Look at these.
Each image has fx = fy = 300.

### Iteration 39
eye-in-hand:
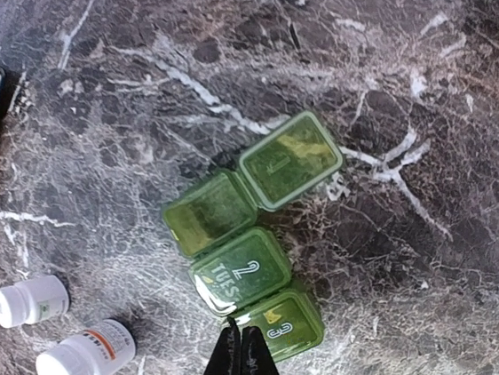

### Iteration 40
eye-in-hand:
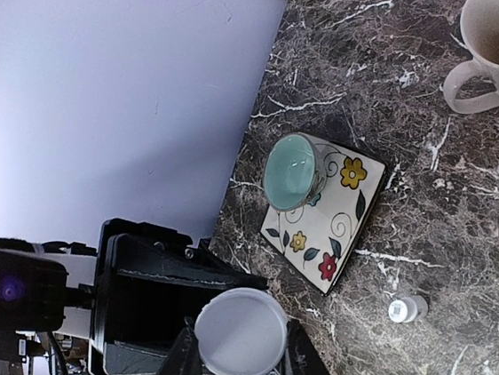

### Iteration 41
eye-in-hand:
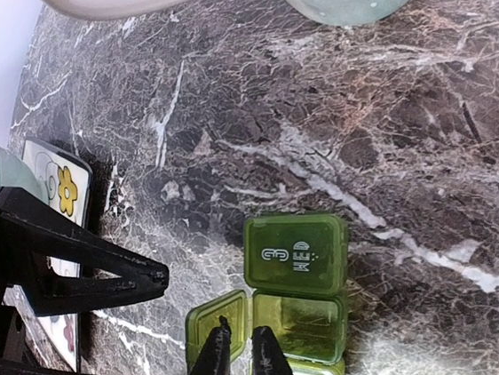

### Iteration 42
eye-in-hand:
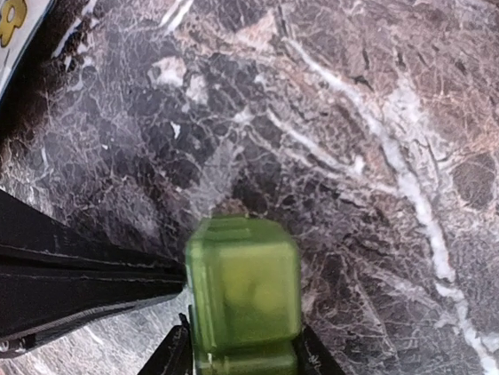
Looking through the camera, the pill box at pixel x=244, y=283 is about 63 millimeters away.
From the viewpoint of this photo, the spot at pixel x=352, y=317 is 90 millimeters away.
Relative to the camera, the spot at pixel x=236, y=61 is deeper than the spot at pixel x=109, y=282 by 21 millimeters.
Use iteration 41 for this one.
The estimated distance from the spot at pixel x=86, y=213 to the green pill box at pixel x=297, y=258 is 169 millimeters.
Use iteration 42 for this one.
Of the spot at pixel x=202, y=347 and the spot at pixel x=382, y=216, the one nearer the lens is the spot at pixel x=202, y=347.
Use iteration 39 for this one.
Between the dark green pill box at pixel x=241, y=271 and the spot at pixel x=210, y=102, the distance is 89 millimeters.
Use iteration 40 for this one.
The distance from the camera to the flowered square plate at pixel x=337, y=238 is 428 millimeters.
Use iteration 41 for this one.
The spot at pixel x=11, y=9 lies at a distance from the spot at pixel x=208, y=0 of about 559 millimeters.
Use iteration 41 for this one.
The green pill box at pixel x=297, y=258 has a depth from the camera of 105 millimeters.
